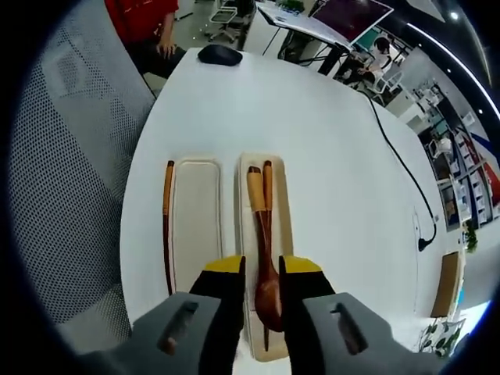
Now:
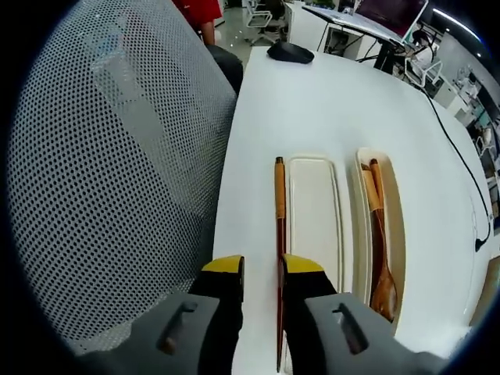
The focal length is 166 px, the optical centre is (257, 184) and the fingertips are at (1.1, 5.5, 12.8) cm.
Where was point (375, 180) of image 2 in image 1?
[264, 182]
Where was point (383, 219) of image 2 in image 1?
[269, 221]
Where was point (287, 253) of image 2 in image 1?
[170, 246]
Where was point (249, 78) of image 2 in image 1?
[172, 81]
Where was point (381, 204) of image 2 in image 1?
[268, 205]
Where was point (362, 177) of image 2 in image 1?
[244, 180]
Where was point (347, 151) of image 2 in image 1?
[237, 155]
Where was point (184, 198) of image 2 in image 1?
[101, 189]
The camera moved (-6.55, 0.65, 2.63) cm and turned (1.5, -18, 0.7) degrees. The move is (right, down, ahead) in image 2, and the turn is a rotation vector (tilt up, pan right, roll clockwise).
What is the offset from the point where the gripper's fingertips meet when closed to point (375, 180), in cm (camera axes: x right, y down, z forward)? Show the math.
In image 1: (264, 182)
Lens distortion: too large to triangulate
Depth ≈ 15.2 cm
Right of the camera ≈ 13.2 cm
Down from the camera ≈ -0.4 cm
Offset = (right, down, depth) − fingertips = (13.2, -0.4, 15.2) − (1.1, 5.5, 12.8) = (12.1, -5.9, 2.4) cm
Would closing now pinch that exact spot? no
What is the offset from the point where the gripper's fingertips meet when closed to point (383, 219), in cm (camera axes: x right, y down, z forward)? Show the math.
In image 1: (269, 221)
Lens distortion: too large to triangulate
Depth ≈ 13.3 cm
Right of the camera ≈ 13.1 cm
Down from the camera ≈ 3.7 cm
Offset = (right, down, depth) − fingertips = (13.1, 3.7, 13.3) − (1.1, 5.5, 12.8) = (12.0, -1.8, 0.5) cm
Would closing now pinch that exact spot? no
